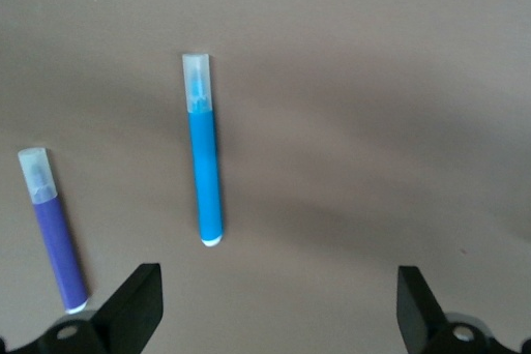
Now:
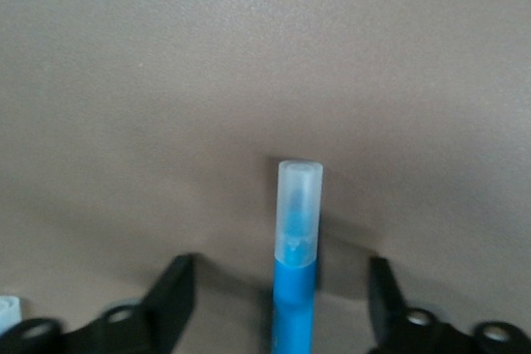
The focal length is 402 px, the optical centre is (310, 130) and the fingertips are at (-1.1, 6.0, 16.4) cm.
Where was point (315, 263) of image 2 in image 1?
[212, 113]
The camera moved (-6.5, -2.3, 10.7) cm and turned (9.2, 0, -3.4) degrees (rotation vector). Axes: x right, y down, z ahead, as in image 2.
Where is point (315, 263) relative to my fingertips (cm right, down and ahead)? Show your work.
Same point in image 1: (212, 113)
Lens distortion: small
Corrected for the turn = (212, 113) rotated by (-9.2, 0, 3.4) degrees = (211, 172)
Parallax in x = 211 - 315 = -104 px
Pixels from centre = 211 - 310 = -99 px
Depth = (focal length * move right - pixels from centre * move ahead) / parallax = (402 * (-6.5) - (-99) * 10.7) / (-104) = (-2613 - (-1059.3)) / (-104) = -1553.7 / (-104) = 14.9 cm
Right of the camera = (x - centre x) * depth / focal length = (315 - 310) * 14.9 / 402 = 0.2 cm
Down from the camera = (y - centre y) * depth / focal length = (263 - 130) * 14.9 / 402 = 4.9 cm
From the fingertips = (right, down, depth) - fingertips = (0.2, 4.9, 14.9) - (-1.1, 6.0, 16.4) = (1.3, -1.1, -1.5) cm
If I closed now, would that point be between the fingertips? maybe
